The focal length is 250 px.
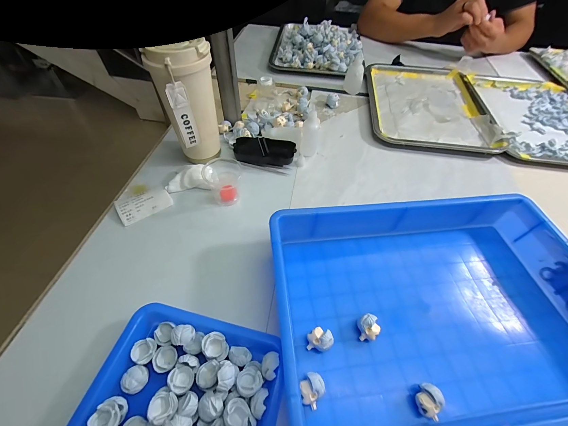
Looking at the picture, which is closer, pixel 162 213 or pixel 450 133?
pixel 162 213

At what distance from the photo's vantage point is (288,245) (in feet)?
1.183

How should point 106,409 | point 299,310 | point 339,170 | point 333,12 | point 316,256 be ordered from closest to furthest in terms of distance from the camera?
point 106,409
point 299,310
point 316,256
point 339,170
point 333,12

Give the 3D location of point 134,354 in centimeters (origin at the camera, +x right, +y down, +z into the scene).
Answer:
(-15.6, 14.8, 26.6)

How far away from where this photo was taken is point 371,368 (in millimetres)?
277

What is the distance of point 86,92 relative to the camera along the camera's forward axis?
6.626 feet

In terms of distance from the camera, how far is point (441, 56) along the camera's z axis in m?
0.770

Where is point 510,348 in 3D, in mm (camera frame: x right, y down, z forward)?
(259, 154, 290)

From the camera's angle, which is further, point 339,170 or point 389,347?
point 339,170

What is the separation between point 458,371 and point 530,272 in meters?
0.189

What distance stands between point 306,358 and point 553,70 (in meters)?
1.031

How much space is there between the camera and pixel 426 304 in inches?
12.65

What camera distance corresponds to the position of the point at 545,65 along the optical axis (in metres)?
0.748

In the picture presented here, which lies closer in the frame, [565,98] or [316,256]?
[316,256]

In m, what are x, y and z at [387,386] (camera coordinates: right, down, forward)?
(0.109, 0.182, 0.268)

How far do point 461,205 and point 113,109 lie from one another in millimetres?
2596

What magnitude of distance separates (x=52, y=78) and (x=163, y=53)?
258.5 cm

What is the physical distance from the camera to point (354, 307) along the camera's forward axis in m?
0.315

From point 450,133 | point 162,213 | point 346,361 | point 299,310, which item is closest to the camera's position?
point 346,361

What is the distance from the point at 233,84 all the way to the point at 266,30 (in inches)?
21.82

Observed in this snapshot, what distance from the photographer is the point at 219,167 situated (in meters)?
0.438

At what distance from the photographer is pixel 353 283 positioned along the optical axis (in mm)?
332

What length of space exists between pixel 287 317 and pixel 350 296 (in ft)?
0.277
